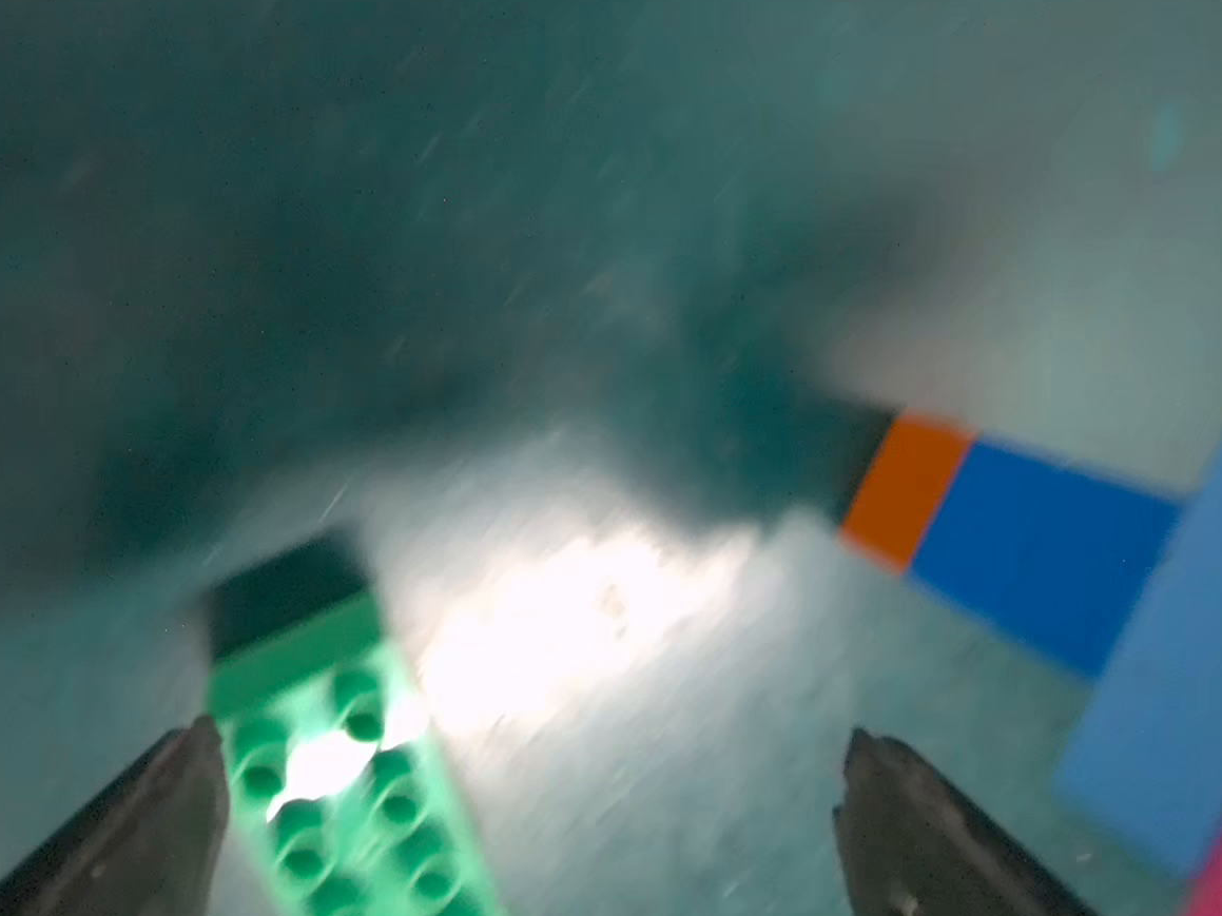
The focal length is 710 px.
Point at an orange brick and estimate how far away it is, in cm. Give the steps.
Position in the image: (907, 484)
Edges: (869, 554), (939, 419)
Span in pixels = sqrt((939 - 869)**2 + (554 - 419)**2) = 152 px
Real span ~ 3.1 cm
Distance = focal length * real span / span in pixels = 710 * 3.1 / 152 = 14.5 cm
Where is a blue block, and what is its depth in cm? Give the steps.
Position in the image: (977, 541)
Edges: (949, 599), (1023, 453)
Span in pixels = sqrt((1023 - 949)**2 + (599 - 453)**2) = 164 px
Real span ~ 2.9 cm
Distance = focal length * real span / span in pixels = 710 * 2.9 / 164 = 12.6 cm
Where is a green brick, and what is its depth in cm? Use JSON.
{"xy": [380, 883], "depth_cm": 11.9}
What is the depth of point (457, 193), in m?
0.121
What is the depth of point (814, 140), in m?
0.140
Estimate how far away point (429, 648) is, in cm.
13.5
